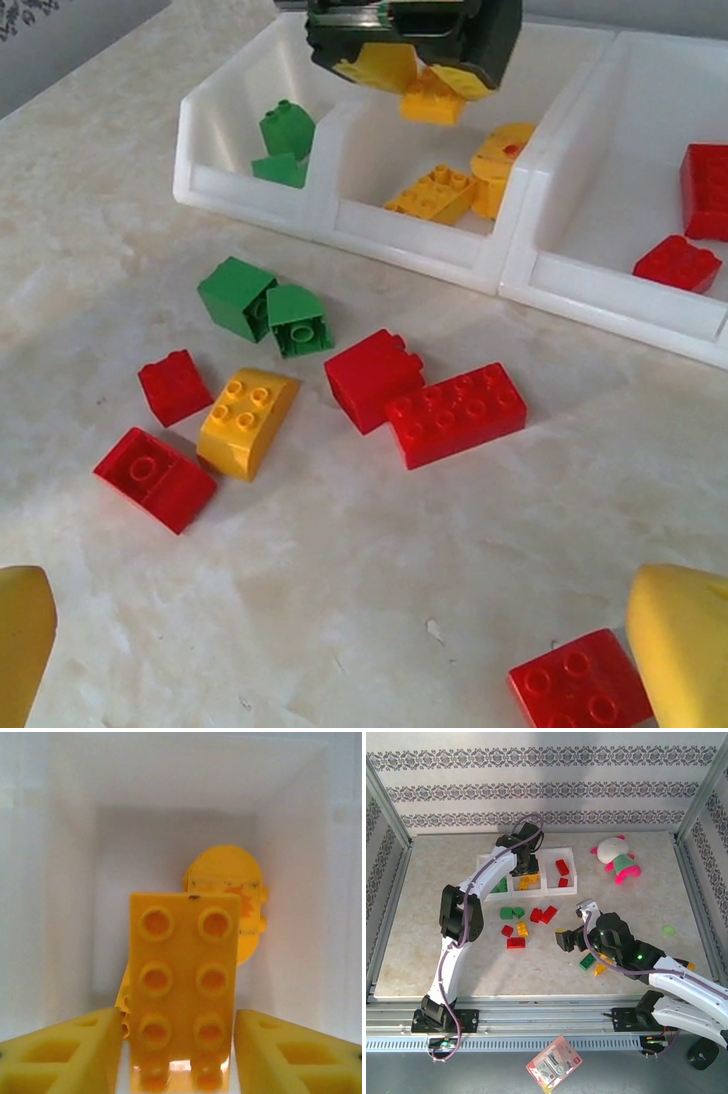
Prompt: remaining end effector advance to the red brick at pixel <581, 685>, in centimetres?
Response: 7.5cm

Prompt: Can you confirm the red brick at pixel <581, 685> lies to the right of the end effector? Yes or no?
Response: Yes

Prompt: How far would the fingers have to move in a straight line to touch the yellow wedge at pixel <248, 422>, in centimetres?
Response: 22.0cm

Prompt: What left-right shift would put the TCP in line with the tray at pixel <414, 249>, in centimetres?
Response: 4.4cm to the right

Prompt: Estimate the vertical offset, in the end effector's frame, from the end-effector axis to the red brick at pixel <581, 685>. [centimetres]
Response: 12.4cm down

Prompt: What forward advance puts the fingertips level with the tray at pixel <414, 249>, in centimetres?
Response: 26.6cm

